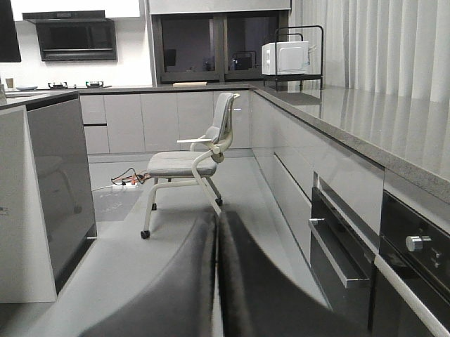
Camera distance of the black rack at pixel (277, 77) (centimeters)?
Roughly 268.0 cm.

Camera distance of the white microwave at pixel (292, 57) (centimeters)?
Roughly 273.5 cm.

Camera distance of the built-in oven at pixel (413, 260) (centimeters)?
Roughly 73.7 cm.

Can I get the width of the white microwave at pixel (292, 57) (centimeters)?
My estimate is 23.9 cm.

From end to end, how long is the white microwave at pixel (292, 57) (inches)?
It measures roughly 15.3 in.

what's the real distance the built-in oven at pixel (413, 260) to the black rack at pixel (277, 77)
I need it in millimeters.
Looks like 2102 mm.

